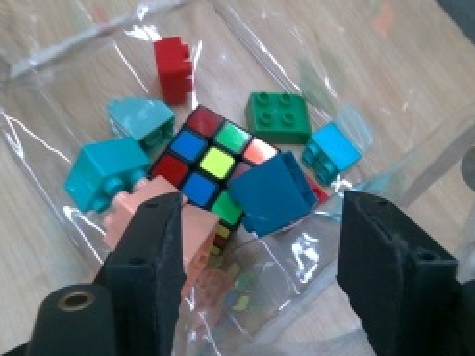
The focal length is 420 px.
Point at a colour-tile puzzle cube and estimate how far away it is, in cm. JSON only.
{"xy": [212, 151], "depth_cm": 22.8}
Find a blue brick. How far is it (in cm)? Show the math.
Location: (110, 164)
Endpoints: (72, 197), (136, 142)
Span in the image = sqrt((136 - 72)^2 + (197 - 142)^2) = 84 px
True span: about 4.2 cm
Depth = focal length * true span / span in the image = 420 * 4.2 / 84 = 21.0 cm
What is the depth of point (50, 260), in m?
0.247
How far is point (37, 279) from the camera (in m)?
0.242
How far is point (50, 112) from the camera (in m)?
0.282
